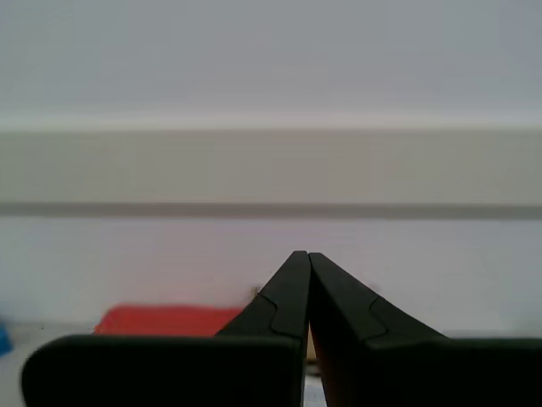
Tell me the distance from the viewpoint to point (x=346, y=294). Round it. 0.07 m.
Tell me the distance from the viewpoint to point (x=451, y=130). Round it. 0.47 m.
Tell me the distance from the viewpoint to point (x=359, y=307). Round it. 0.07 m.
